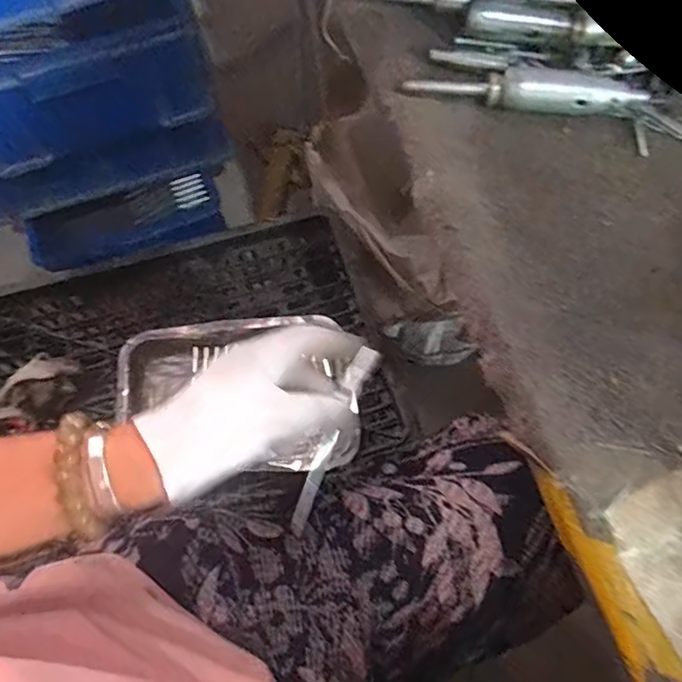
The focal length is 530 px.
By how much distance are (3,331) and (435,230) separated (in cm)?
56.5

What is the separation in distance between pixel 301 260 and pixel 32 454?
452mm

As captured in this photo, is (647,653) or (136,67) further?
(136,67)

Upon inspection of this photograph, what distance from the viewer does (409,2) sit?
379 millimetres

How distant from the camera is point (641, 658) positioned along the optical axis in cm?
23.4

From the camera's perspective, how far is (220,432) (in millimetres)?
305

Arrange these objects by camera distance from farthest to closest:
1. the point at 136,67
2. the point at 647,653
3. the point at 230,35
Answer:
the point at 230,35, the point at 136,67, the point at 647,653

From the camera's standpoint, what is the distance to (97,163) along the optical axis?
0.811m

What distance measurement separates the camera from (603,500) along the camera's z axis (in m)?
0.257

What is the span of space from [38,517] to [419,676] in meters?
0.266

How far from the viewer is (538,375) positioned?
28.1 centimetres

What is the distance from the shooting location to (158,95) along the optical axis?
2.209 ft

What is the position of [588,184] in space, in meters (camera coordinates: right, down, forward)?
(0.155, -0.098, 0.335)

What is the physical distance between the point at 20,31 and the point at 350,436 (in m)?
0.579

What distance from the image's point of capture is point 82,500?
0.911ft

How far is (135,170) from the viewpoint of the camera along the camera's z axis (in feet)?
2.763

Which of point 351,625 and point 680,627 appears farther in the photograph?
point 351,625

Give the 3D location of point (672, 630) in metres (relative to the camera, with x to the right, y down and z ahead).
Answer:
(0.147, 0.128, 0.236)

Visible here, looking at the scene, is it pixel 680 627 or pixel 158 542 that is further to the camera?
pixel 158 542

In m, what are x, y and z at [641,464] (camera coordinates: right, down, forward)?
(0.149, 0.061, 0.265)

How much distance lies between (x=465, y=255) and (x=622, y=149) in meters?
0.141

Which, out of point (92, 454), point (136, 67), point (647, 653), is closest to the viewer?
point (647, 653)

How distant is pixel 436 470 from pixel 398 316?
39.2cm
